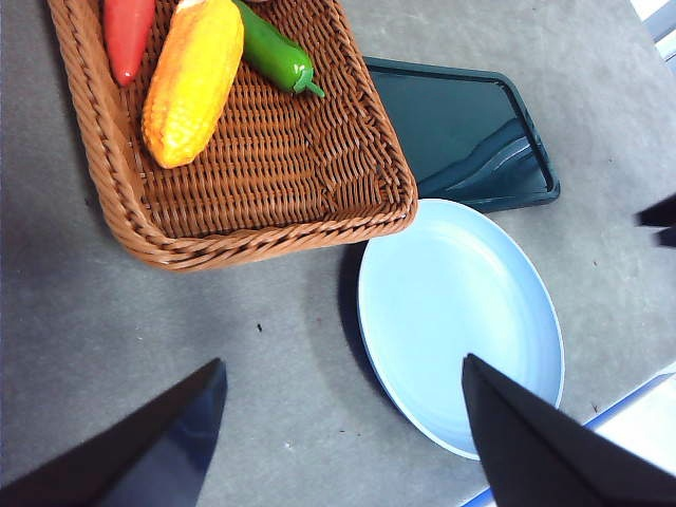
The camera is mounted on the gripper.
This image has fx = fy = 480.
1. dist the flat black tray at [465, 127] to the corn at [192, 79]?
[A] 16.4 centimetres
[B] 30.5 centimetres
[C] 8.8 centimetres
[B] 30.5 centimetres
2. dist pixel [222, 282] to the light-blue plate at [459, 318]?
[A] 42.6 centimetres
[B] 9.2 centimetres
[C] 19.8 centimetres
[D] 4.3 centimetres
[C] 19.8 centimetres
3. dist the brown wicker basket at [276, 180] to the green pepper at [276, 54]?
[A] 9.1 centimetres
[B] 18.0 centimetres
[A] 9.1 centimetres
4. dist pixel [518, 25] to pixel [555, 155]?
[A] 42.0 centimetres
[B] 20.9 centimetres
[B] 20.9 centimetres
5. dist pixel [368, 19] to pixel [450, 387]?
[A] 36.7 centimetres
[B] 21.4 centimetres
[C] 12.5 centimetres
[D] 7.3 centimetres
[A] 36.7 centimetres
